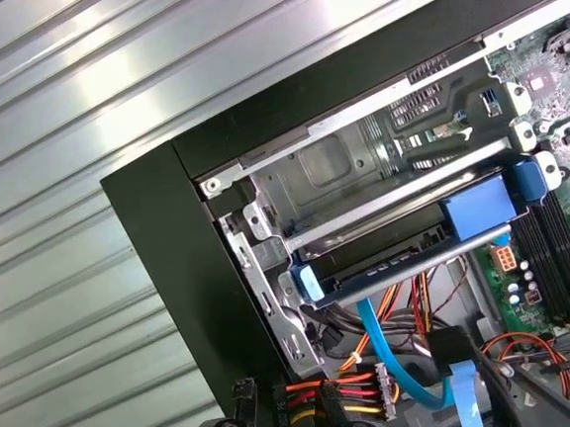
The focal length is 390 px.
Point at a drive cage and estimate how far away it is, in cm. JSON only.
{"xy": [333, 178], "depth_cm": 32.3}
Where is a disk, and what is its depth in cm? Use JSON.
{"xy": [392, 262], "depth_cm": 18.2}
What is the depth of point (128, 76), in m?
0.322
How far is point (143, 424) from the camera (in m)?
0.364
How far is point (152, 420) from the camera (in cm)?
36.3
